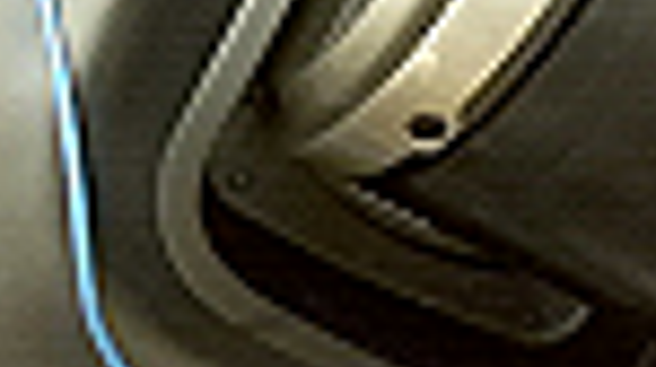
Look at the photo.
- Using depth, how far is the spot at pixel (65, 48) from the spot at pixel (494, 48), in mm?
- 116 millimetres
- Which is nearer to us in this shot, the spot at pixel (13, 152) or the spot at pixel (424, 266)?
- the spot at pixel (13, 152)
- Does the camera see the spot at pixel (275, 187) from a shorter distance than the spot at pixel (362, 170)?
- no
